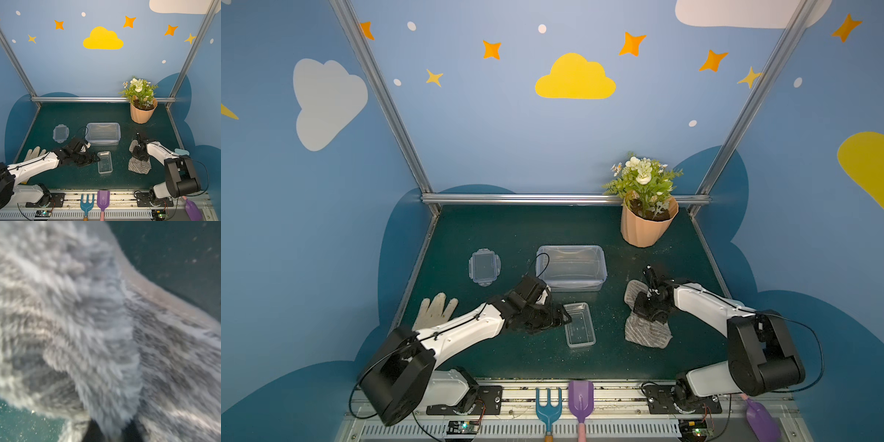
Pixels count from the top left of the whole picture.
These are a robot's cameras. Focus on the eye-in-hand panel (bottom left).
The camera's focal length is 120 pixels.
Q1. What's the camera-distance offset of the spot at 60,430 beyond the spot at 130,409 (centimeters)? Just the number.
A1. 6.7

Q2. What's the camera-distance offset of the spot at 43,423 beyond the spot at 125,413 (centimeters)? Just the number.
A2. 6.8

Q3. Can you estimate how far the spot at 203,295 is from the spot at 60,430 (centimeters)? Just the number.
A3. 16.5

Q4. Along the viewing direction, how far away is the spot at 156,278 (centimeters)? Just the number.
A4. 6.5

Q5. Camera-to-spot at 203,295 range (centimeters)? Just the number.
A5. 6.5

